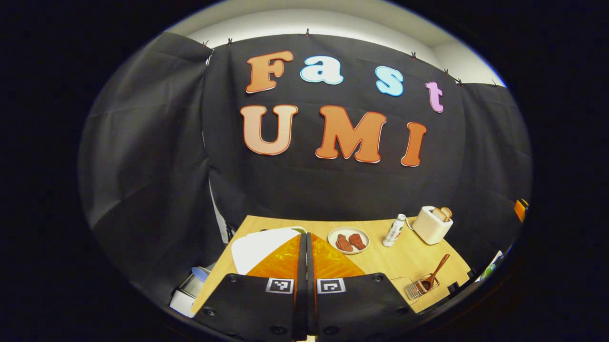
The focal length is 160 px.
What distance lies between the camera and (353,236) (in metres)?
0.613

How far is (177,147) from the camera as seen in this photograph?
649 millimetres

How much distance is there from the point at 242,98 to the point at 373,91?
0.739 m

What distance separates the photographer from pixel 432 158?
697 mm

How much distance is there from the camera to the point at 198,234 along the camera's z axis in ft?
2.748

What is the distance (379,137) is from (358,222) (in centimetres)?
51.5

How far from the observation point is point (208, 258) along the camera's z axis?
0.938 m

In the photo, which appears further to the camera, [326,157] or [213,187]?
[213,187]

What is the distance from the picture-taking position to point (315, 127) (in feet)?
2.313

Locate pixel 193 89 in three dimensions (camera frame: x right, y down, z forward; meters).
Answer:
(-0.764, -0.654, 0.676)

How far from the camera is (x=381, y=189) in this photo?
0.777m

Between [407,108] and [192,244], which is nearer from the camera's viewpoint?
[407,108]

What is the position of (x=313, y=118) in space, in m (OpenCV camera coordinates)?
(0.040, -0.303, 0.692)

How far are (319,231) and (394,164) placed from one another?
56.2 centimetres

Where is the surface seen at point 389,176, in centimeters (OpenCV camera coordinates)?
(46.8, 2.1, 74.8)

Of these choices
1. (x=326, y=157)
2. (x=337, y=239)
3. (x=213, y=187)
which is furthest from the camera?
(x=213, y=187)

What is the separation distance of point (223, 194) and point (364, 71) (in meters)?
1.289

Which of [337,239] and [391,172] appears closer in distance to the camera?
[337,239]

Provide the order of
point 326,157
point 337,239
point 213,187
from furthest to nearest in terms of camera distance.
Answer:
point 213,187 > point 326,157 > point 337,239

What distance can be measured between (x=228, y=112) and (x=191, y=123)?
267 mm

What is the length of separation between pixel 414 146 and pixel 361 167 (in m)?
0.356

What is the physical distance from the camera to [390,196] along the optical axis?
0.791 meters

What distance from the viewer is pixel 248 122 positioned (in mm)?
774
